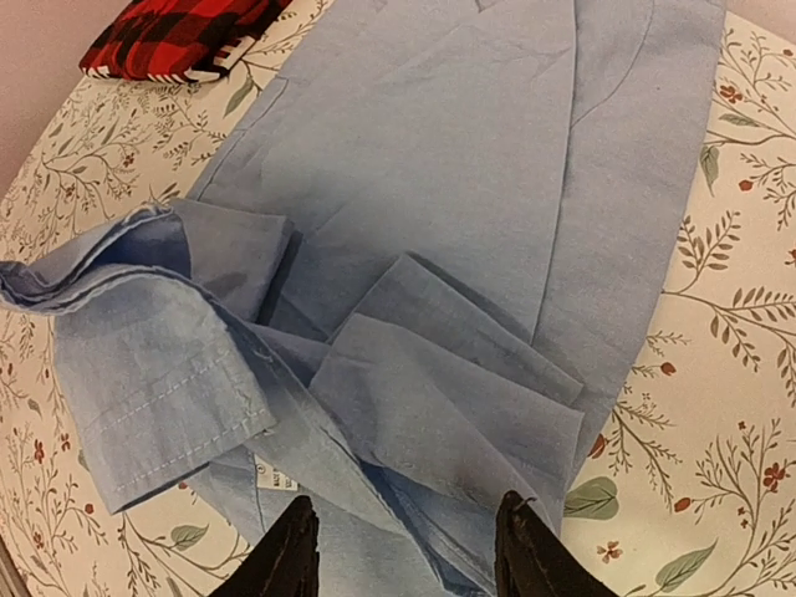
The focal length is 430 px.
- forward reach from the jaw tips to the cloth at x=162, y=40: 28.2 cm.
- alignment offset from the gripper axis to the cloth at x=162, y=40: 20.3 cm left; 16.7 cm up.
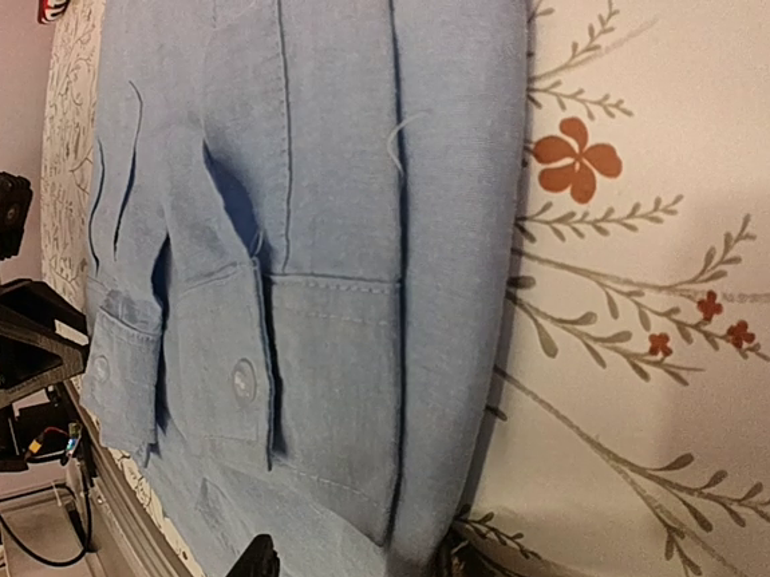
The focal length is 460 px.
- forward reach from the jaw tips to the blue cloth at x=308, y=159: 4.0 cm.
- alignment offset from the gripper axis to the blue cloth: 1.0 cm left; 7.8 cm up.
